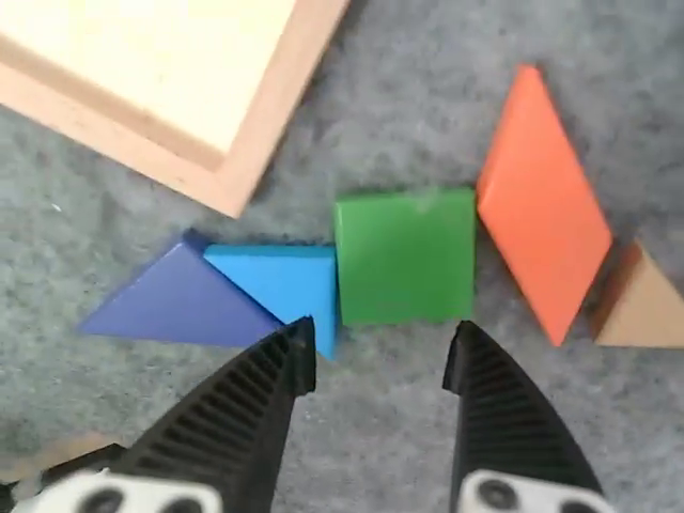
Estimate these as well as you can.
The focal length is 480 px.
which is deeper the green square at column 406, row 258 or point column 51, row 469 point column 51, row 469
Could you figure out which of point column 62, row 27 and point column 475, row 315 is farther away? point column 475, row 315
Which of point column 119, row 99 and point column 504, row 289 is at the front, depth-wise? point column 119, row 99
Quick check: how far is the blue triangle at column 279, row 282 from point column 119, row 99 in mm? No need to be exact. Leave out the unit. 60
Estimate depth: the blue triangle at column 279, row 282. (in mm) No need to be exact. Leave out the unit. 133
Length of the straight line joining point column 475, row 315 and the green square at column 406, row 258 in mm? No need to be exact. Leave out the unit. 35
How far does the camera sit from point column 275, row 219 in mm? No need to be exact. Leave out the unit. 133
